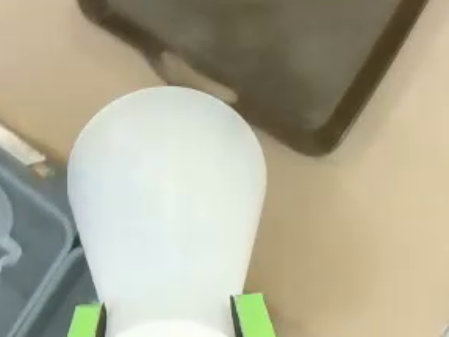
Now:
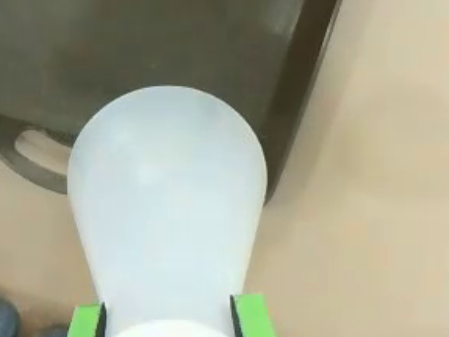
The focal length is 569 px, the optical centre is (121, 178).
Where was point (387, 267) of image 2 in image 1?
[406, 245]
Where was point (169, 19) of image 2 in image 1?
[297, 2]
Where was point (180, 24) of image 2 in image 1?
[304, 8]
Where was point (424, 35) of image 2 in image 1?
out of view
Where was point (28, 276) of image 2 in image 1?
hidden
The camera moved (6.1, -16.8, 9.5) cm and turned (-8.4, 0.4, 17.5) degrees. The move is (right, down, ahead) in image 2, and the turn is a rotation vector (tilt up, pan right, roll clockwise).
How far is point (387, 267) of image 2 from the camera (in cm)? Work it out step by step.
Match in image 1: (406, 245)
Lens distortion: too large to triangulate
Estimated depth: about 42.3 cm
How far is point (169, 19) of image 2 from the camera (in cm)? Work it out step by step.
Match in image 1: (297, 2)
Lens distortion: too large to triangulate
Estimated depth: about 37.2 cm
